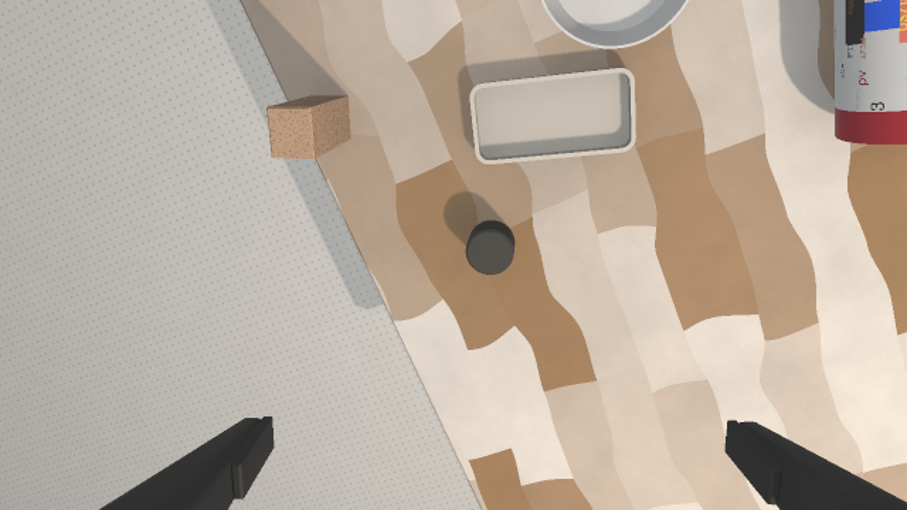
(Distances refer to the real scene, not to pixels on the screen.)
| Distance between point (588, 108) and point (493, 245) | 9.3 centimetres |
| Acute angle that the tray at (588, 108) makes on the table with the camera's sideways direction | 7° |
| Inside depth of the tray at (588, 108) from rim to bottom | 0.8 centimetres |
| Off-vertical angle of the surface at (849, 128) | 11° |
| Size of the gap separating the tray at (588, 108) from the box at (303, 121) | 7.2 centimetres |
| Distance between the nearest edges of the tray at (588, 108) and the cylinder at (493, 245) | 3.6 centimetres |
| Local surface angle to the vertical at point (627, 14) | 90° |
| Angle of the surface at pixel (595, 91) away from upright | 90° |
